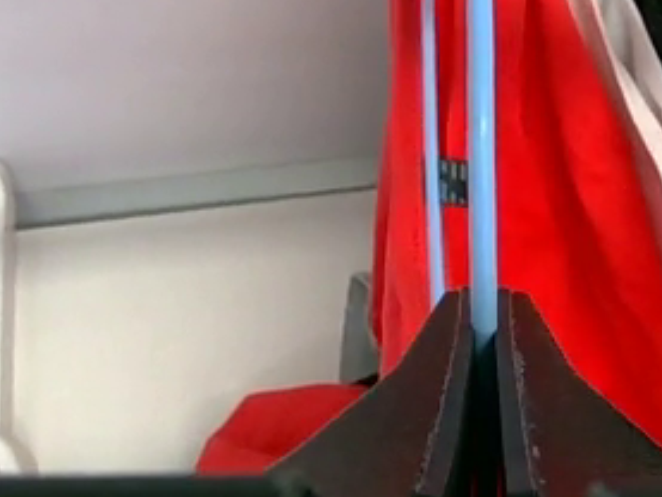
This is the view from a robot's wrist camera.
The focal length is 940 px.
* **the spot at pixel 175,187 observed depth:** 23.6 inches.
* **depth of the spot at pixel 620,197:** 14.3 inches.
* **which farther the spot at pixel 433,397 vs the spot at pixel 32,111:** The spot at pixel 32,111.
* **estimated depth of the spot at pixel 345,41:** 19.7 inches.
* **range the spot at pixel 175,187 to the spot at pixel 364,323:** 5.9 inches.
